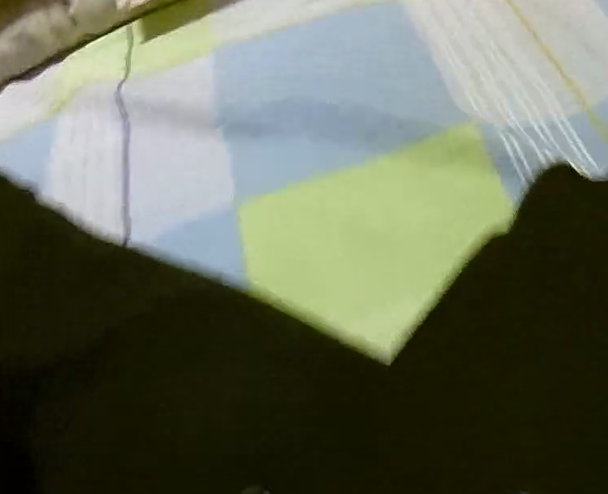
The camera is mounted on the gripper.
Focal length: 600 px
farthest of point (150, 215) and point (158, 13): Point (158, 13).
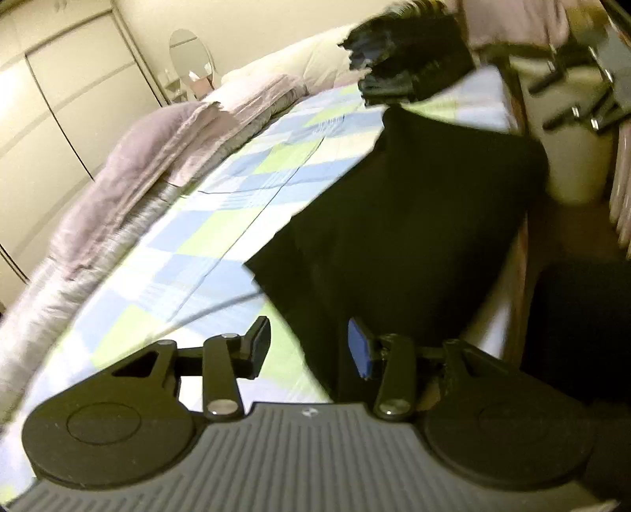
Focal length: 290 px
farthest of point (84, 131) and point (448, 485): Point (84, 131).
